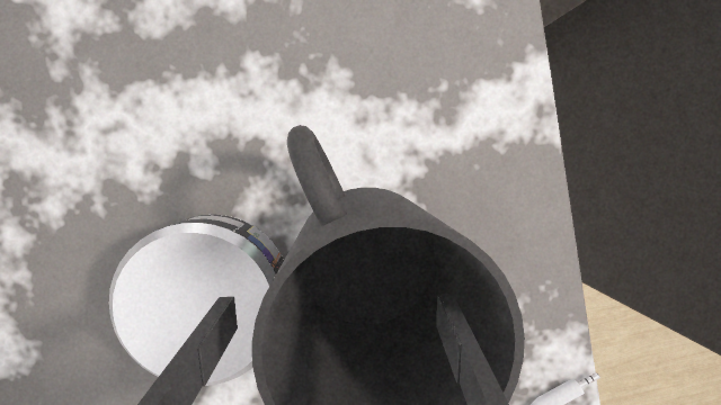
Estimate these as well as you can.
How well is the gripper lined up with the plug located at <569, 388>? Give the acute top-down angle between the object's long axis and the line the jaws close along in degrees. 28 degrees
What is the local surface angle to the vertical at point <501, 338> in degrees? 0 degrees
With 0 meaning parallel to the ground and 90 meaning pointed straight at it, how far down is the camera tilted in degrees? 82 degrees
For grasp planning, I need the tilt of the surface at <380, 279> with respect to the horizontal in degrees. 0 degrees
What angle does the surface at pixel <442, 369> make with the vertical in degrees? 0 degrees
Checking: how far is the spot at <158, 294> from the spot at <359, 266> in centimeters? 10 centimeters
